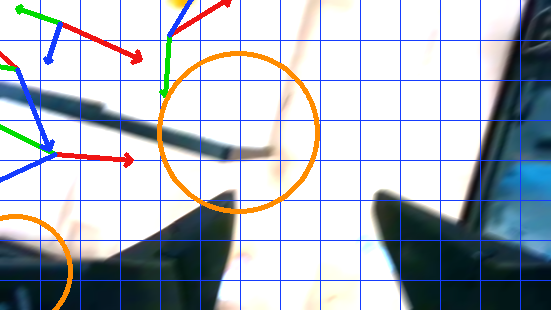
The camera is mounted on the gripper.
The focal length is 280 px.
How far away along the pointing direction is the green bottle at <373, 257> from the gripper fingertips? 129 mm
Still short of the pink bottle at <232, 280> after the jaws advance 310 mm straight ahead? No
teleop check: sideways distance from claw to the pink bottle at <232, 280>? Left by 58 mm
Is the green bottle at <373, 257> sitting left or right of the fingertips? Right
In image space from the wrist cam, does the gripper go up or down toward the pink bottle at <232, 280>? Down
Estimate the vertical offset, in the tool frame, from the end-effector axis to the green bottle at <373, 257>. Down by 131 mm
